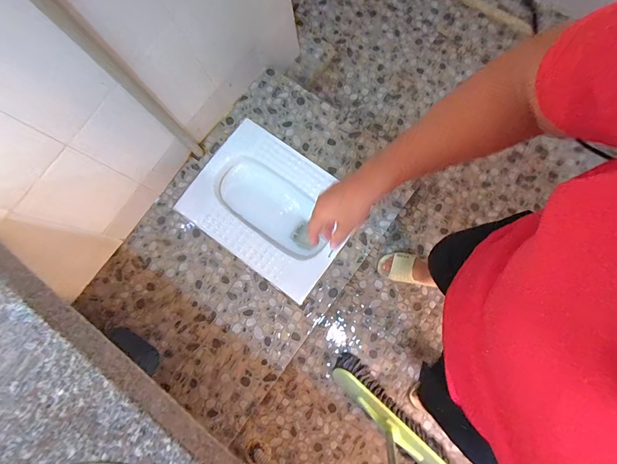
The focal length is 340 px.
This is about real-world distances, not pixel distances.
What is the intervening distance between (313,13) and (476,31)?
2.208 ft

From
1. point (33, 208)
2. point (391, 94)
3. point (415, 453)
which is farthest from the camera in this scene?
point (391, 94)

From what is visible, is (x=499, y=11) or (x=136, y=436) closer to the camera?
(x=136, y=436)

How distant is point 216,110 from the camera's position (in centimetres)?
116.8

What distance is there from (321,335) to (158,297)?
1.837ft

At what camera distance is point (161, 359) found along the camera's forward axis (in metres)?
1.056

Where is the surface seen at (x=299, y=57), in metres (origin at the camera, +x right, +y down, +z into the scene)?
(-0.037, -0.697, 1.350)

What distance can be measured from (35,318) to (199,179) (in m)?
0.702

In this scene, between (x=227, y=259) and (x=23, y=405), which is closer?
(x=23, y=405)

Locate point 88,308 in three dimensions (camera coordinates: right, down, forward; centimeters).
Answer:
(-72.5, 25.1, 111.2)

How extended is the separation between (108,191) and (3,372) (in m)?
0.540

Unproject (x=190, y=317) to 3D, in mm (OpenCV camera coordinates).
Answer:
(-380, 273, 1081)

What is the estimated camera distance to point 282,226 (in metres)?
1.247

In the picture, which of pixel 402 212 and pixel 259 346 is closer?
pixel 259 346

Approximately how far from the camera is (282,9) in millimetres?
1166

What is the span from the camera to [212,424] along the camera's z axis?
100.6 centimetres

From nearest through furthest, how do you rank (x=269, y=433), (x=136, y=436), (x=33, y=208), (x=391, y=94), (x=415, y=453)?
1. (x=136, y=436)
2. (x=33, y=208)
3. (x=415, y=453)
4. (x=269, y=433)
5. (x=391, y=94)

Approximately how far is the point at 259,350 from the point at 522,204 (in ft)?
3.462

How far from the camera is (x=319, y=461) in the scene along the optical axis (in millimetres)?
1093

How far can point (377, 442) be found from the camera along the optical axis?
109.8cm

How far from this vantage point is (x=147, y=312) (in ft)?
3.608

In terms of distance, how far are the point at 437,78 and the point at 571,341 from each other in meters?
1.406

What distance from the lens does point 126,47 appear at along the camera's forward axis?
753 millimetres
